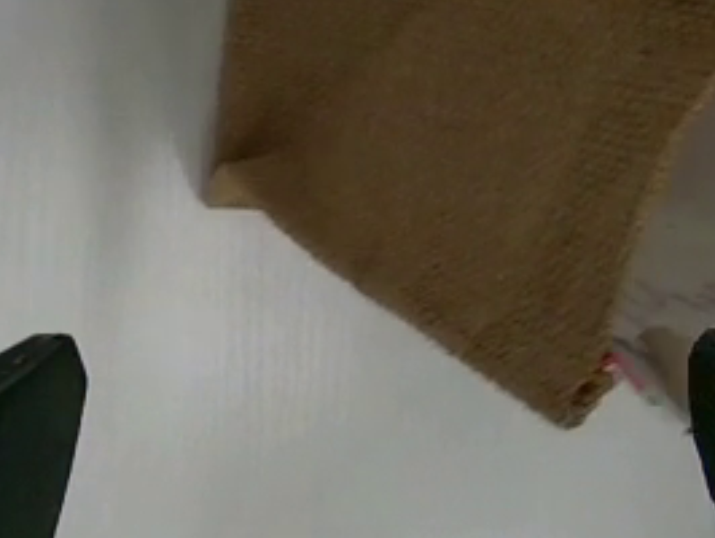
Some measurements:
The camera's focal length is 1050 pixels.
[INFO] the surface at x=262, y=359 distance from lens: 31 centimetres
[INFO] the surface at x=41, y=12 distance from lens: 26 centimetres
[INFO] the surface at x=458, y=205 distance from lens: 20 centimetres
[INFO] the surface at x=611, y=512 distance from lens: 40 centimetres
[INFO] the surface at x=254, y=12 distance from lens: 27 centimetres
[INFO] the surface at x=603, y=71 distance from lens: 18 centimetres
